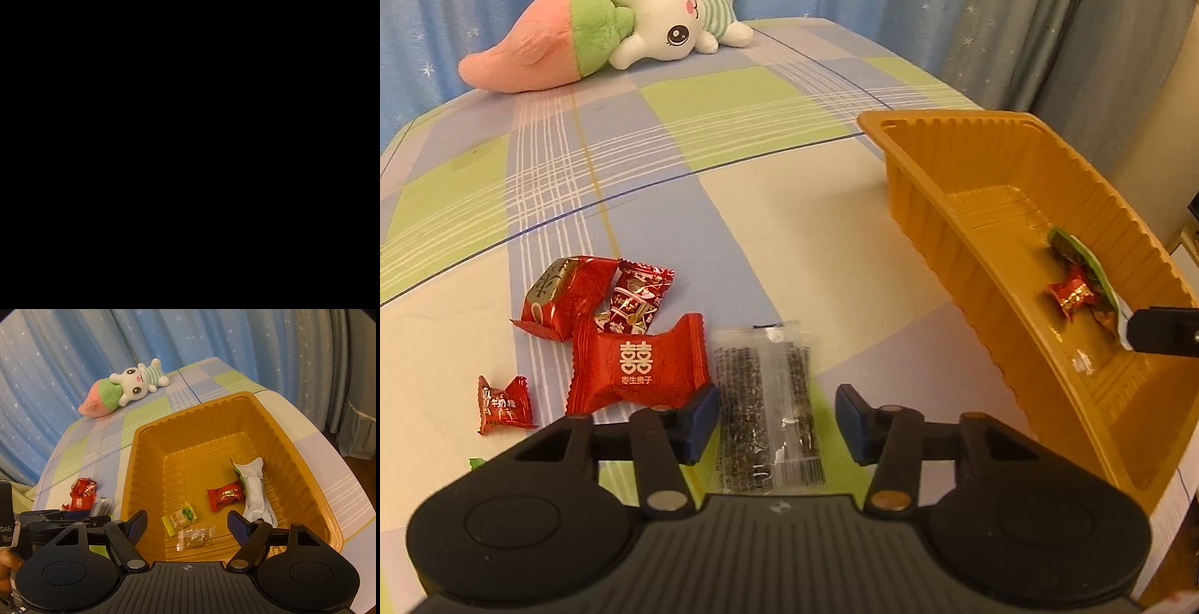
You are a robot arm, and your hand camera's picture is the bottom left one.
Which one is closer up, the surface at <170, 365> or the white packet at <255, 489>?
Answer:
The white packet at <255, 489>.
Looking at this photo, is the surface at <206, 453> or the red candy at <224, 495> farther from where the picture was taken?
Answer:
The surface at <206, 453>.
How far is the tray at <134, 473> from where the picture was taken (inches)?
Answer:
9.4 in.
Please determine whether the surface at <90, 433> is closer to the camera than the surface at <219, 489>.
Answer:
No.
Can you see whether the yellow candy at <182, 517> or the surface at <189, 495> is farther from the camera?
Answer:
The surface at <189, 495>.
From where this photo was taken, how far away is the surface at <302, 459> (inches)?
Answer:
6.1 in.
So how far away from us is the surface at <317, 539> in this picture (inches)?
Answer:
2.5 in.
